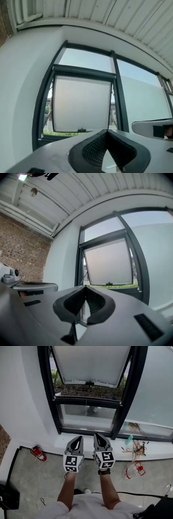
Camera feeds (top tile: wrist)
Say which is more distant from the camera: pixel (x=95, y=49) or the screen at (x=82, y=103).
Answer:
Pixel (x=95, y=49).
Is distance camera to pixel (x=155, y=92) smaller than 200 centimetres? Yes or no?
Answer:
Yes.
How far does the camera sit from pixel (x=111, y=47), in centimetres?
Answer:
Roughly 121.7 centimetres.
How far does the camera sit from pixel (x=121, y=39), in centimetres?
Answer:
Roughly 106.1 centimetres.
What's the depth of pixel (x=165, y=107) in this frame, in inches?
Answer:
Roughly 33.4 inches.
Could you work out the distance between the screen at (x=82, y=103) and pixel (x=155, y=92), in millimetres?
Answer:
Roughly 1609 millimetres.
